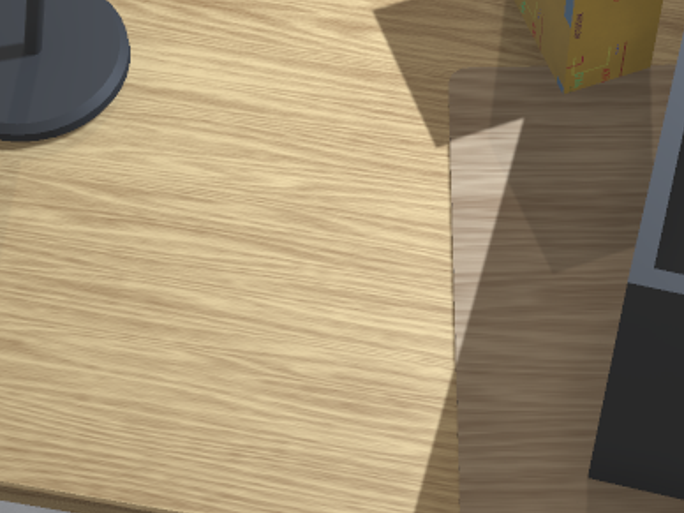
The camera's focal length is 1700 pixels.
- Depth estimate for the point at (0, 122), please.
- Around 43.3 in.
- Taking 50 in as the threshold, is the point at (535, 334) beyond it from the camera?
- No.
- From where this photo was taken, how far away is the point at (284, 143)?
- Around 43.5 in.
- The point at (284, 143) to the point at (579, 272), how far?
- Around 8.3 in.
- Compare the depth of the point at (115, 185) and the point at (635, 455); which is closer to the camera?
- The point at (635, 455).
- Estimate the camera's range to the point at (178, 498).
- Around 38.4 in.
